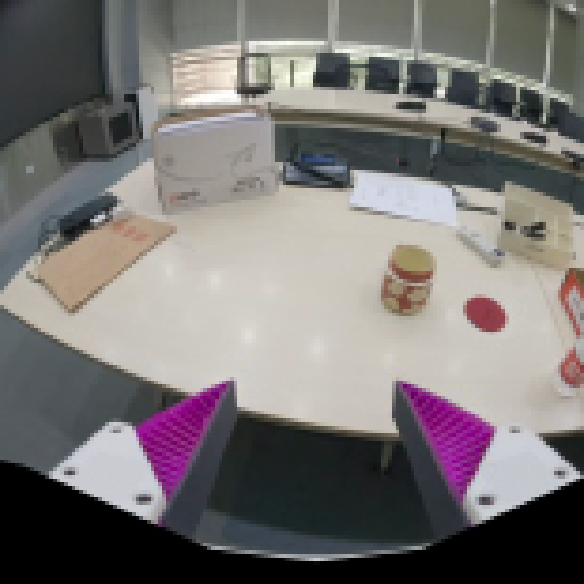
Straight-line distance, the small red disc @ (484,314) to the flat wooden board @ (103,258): 820 mm.
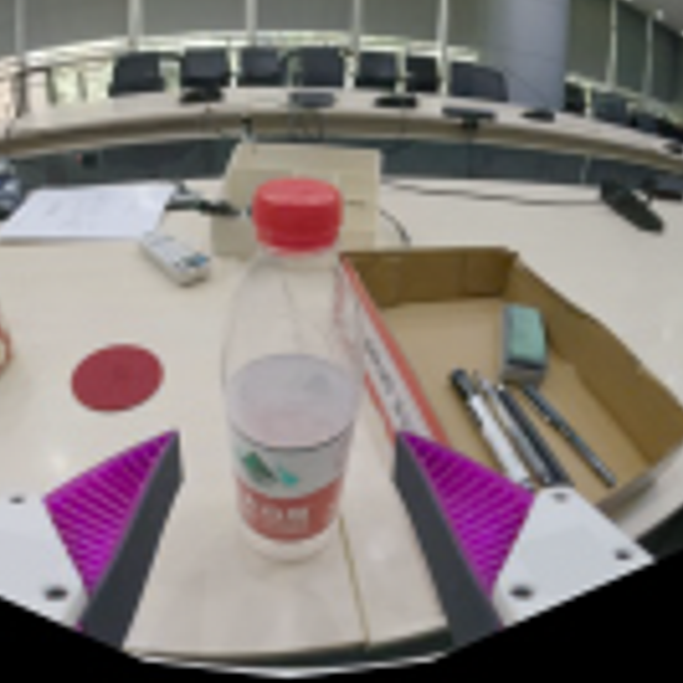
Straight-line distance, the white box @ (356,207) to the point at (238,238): 161 mm.
